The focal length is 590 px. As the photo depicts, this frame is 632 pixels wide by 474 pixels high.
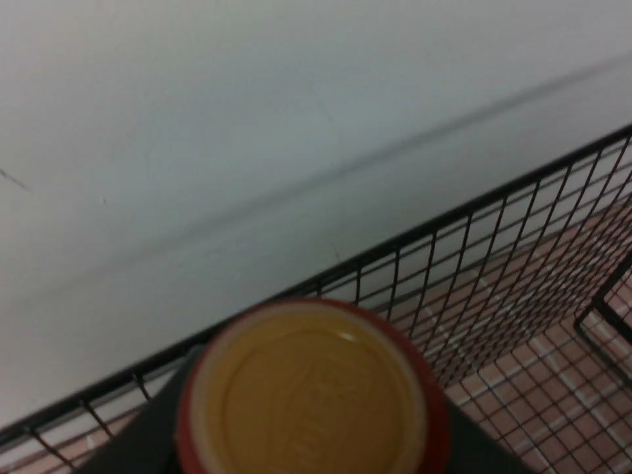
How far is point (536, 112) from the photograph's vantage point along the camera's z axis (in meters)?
0.35

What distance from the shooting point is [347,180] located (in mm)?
312

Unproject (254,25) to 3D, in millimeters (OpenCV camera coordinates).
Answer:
(-23, -78, 218)

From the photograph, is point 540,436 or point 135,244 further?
point 540,436

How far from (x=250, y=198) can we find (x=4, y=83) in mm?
122

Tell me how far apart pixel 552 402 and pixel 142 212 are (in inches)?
11.87

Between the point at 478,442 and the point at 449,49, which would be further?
the point at 449,49

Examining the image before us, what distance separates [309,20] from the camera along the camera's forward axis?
227 millimetres

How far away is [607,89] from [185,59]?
26.5 centimetres

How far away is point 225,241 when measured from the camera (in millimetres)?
302

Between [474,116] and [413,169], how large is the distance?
0.04m

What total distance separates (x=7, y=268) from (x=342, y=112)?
16.1cm

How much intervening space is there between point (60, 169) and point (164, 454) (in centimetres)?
17.7

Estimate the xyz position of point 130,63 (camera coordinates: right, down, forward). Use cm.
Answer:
(-6.5, -6.1, 20.7)

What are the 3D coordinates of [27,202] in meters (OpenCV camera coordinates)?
(-0.113, -0.014, 0.229)

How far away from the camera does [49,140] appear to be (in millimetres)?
214

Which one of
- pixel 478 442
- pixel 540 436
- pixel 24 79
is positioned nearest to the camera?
pixel 478 442

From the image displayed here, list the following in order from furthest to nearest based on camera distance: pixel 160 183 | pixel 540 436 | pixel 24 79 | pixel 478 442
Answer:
pixel 540 436
pixel 160 183
pixel 24 79
pixel 478 442

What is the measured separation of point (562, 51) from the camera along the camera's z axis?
315mm

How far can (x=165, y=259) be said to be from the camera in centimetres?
29.0

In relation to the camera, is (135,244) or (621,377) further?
(621,377)

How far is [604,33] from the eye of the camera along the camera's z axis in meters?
0.32

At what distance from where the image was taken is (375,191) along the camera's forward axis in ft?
1.08
